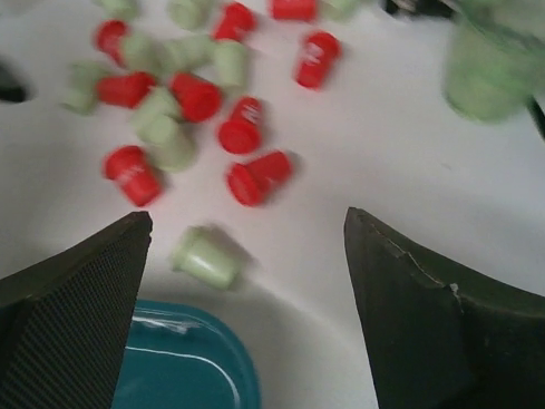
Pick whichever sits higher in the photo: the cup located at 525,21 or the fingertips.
the cup located at 525,21
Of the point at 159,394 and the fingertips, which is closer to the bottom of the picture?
the point at 159,394
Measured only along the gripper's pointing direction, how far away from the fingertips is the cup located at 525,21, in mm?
around 219 mm
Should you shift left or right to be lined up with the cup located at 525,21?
right
